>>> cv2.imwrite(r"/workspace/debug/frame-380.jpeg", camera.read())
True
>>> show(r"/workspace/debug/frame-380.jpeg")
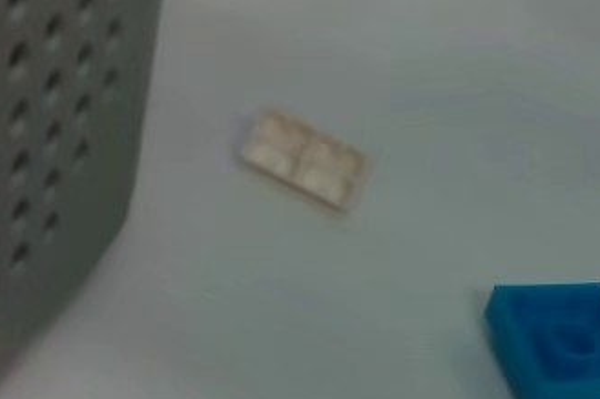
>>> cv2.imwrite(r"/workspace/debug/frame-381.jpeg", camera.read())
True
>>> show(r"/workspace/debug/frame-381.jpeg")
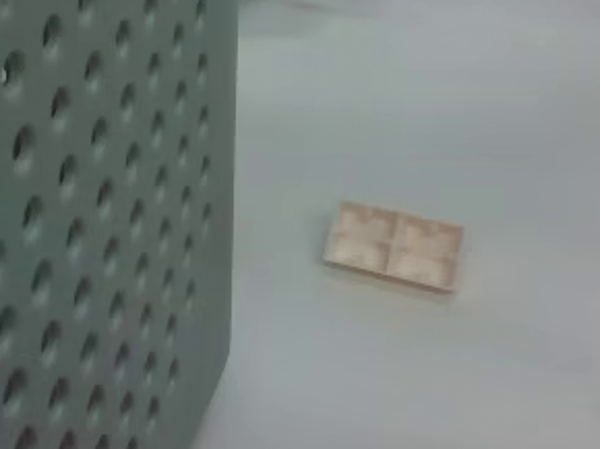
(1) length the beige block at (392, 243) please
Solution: 0.032 m
